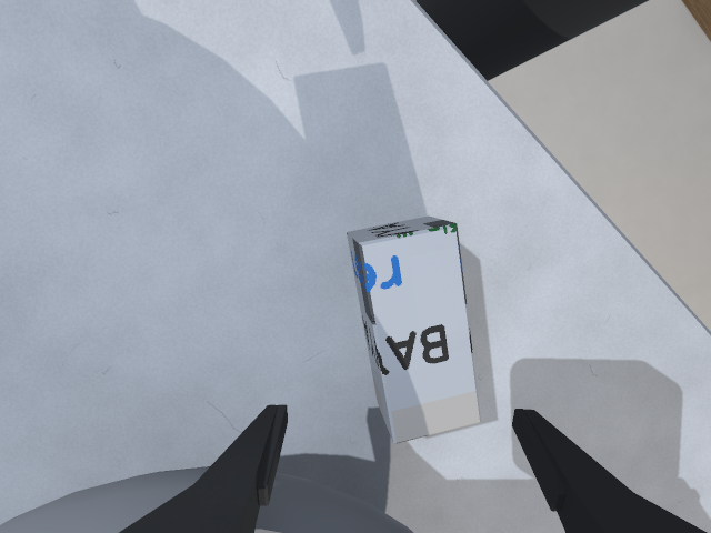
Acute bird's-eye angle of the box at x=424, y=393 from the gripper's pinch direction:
79°
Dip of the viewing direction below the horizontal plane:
76°
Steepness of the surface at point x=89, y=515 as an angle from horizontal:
83°
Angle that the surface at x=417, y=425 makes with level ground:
0°
